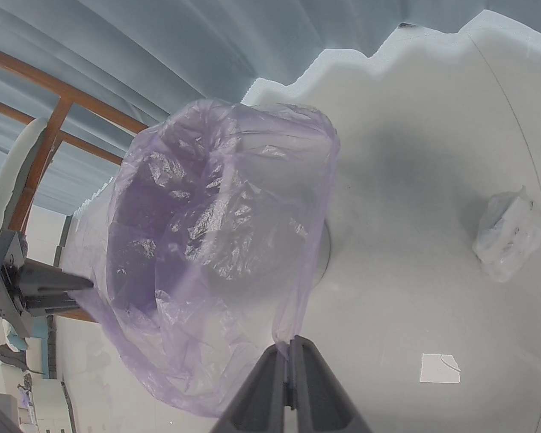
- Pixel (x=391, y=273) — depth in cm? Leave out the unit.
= 26.9
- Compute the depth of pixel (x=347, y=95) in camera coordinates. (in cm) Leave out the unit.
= 41.7
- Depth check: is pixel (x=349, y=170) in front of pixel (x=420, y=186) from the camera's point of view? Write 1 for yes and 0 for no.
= 0
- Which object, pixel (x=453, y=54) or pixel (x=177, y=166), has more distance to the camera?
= pixel (x=453, y=54)
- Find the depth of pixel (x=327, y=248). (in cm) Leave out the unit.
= 34.0
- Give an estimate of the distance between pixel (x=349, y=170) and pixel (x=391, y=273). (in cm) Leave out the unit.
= 18.3
